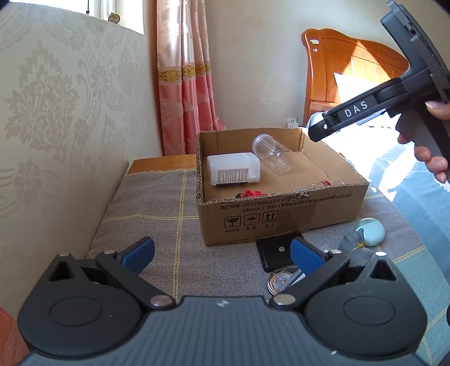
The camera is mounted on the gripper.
[request] Imagine wiping the image blank with a sideways stroke beginning at the left border. Does the wooden headboard at (x=332, y=52) vanish ahead of the centre point?
[reply] no
[request] Is a right pan the correct fix for the wooden headboard at (x=332, y=52) being off-centre?
[reply] yes
